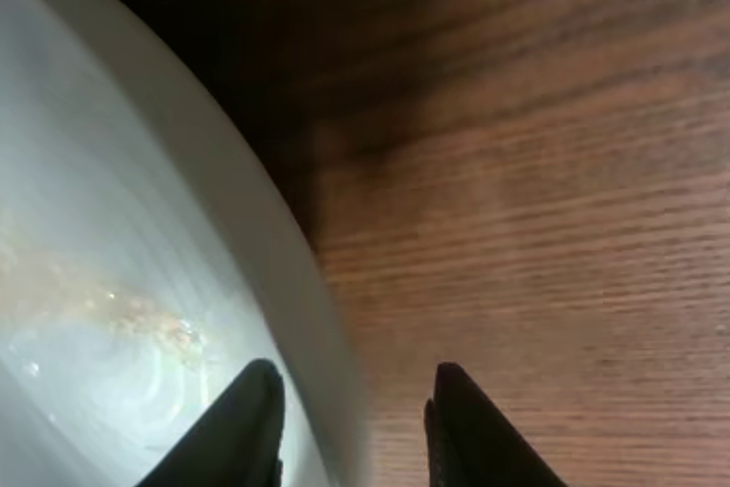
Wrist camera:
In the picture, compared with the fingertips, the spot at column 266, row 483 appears lower.
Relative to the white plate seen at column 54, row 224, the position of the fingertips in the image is lower.
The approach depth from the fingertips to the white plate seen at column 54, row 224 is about 5.1 cm.
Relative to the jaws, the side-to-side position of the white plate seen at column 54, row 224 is 6.8 cm left.
